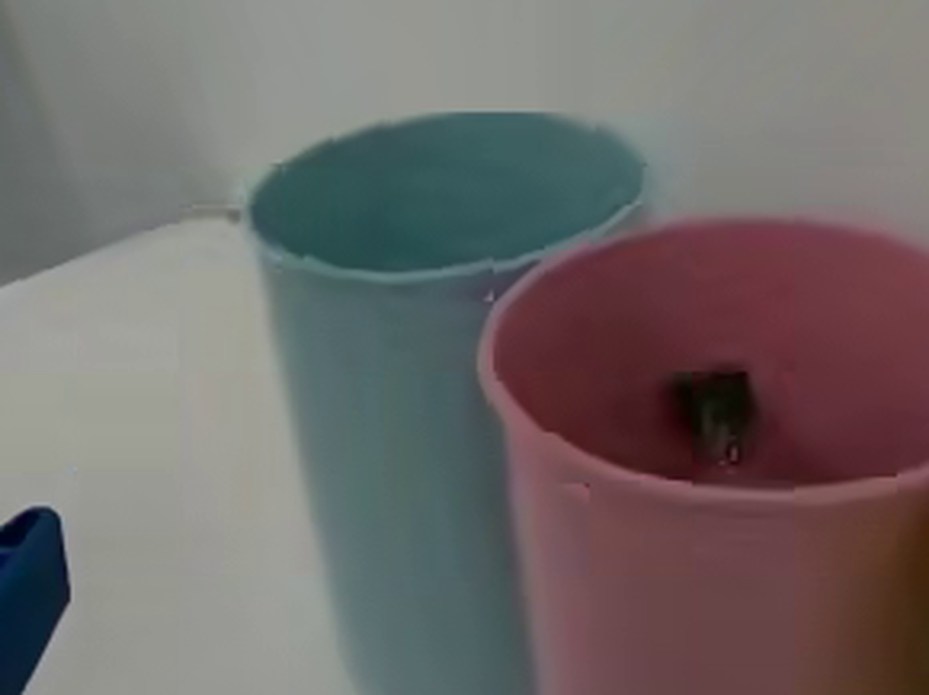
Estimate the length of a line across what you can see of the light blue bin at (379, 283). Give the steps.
Physical size: about 24.9 cm
Edges: (350, 670), (464, 112)
Size in pixels = sqrt((464 - 350)^2 + (670 - 112)^2) = 570 px
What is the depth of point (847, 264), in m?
0.44
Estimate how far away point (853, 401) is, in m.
0.45
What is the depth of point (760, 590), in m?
0.32
